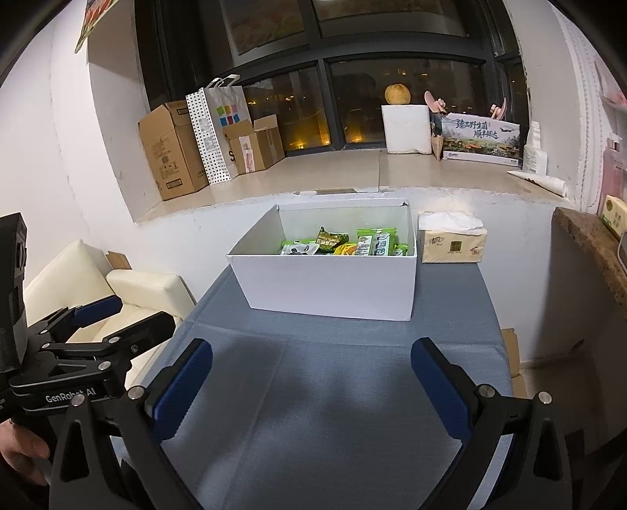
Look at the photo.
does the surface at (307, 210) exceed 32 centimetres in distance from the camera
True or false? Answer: True.
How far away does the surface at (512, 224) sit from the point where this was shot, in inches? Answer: 16.0 inches.
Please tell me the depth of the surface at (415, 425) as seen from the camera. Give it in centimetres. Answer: 21.6 centimetres.
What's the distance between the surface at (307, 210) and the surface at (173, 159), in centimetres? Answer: 64.9 centimetres.
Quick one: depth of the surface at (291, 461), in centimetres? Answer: 21.1 centimetres.
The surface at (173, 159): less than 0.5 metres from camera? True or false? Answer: False.
